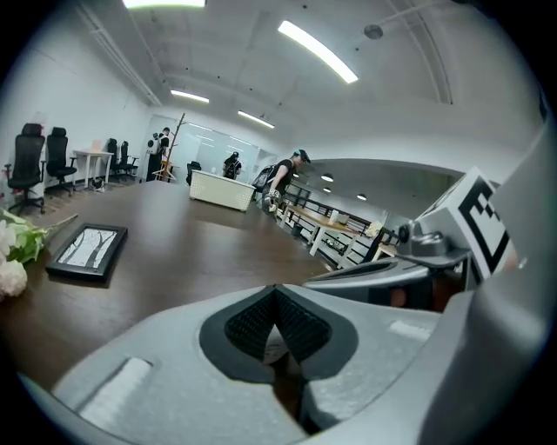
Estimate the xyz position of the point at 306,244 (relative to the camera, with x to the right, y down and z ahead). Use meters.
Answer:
(0.736, 0.583, 3.011)

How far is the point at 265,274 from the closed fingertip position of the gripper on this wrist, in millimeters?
178

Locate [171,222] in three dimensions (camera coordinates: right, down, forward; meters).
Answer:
(-0.302, 0.006, 0.323)

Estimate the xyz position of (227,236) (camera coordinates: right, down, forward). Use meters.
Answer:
(-0.142, 0.050, 0.377)

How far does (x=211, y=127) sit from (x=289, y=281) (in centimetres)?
551.1

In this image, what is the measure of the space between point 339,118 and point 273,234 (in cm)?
403.7

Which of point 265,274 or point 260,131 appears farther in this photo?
point 260,131

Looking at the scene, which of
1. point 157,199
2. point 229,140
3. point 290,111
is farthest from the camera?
point 229,140

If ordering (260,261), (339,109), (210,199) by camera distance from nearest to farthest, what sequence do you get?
1. (260,261)
2. (210,199)
3. (339,109)

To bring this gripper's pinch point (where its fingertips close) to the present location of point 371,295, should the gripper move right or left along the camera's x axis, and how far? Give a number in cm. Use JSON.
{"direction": "right", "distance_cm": 5.6}

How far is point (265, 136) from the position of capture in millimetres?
4593

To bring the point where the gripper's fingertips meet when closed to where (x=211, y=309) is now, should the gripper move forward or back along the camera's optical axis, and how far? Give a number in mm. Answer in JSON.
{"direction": "back", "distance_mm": 47}

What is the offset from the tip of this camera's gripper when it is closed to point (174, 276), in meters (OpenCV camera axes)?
(-0.170, 0.039, 0.062)

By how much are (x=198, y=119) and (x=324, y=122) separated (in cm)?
428.0

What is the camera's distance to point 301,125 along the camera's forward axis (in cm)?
418.9

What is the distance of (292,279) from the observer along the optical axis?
0.285 metres

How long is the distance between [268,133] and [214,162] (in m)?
2.335

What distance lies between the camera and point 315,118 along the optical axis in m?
3.588

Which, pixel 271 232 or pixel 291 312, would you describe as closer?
pixel 291 312

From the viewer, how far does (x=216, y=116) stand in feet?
12.473

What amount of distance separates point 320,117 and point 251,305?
4.989 meters

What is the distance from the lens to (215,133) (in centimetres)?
400.1

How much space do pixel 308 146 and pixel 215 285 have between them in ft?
15.245

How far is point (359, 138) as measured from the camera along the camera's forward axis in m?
2.367

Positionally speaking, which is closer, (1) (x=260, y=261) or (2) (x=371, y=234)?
(1) (x=260, y=261)

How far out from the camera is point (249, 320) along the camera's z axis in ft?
0.224

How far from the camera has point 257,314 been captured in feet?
0.247
